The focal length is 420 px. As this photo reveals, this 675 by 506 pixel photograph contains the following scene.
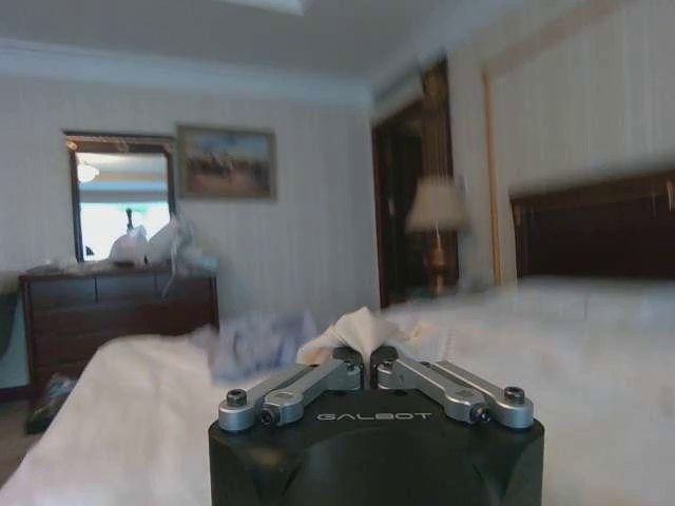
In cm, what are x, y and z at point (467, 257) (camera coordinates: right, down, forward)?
(87.4, -0.4, 281.7)

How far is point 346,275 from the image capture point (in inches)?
153.03

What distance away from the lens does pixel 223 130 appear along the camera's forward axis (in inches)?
136.11

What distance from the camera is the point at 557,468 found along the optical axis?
53.1 centimetres

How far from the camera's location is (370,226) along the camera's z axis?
3992mm

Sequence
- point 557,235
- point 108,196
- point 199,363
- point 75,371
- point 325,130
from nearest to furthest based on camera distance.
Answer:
point 199,363 → point 557,235 → point 75,371 → point 108,196 → point 325,130

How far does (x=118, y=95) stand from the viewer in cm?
315.6

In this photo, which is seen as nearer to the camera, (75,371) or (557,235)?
(557,235)

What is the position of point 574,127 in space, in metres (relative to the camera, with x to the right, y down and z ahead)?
(1.168, -0.652, 2.046)

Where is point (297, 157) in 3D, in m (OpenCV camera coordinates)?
(-0.364, -0.899, 3.712)

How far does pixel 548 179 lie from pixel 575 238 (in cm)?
36.5

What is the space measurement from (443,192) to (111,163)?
2.43 m

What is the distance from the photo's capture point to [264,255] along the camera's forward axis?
141.32 inches

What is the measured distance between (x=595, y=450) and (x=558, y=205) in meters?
1.79

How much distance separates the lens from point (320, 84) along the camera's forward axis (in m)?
3.80

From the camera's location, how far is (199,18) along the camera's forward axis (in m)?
2.72

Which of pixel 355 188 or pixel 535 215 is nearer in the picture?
pixel 535 215

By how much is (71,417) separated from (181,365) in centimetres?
36.7

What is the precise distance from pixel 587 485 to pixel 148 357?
3.761ft

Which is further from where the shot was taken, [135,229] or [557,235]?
[135,229]

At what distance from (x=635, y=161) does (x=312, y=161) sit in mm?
2537

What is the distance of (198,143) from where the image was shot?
3379mm

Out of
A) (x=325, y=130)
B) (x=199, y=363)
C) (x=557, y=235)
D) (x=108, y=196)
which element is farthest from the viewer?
(x=325, y=130)
